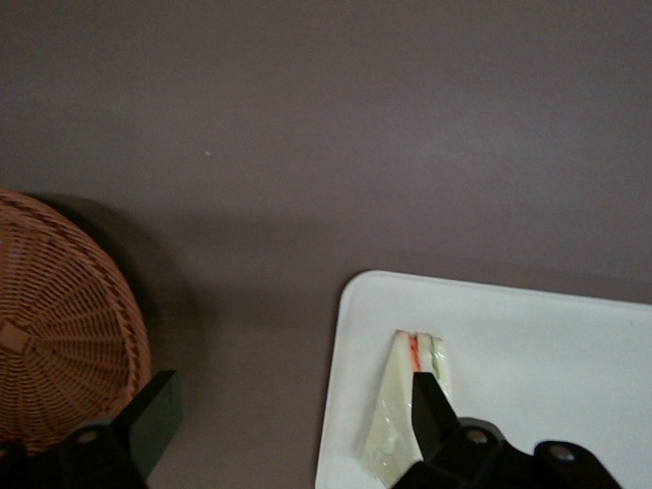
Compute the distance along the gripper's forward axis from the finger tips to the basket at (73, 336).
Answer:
20.4 cm
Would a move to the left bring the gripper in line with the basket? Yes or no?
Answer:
yes
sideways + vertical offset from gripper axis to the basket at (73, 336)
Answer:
left 23.0 cm, down 6.5 cm
